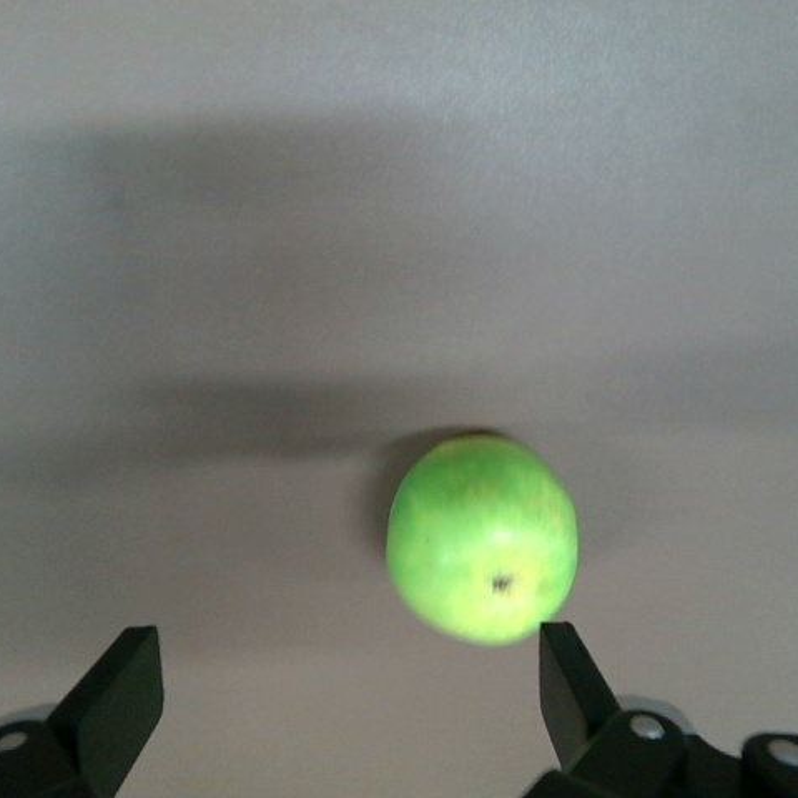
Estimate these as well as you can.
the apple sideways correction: Right: 4.5 cm.
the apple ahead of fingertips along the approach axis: 7.6 cm.
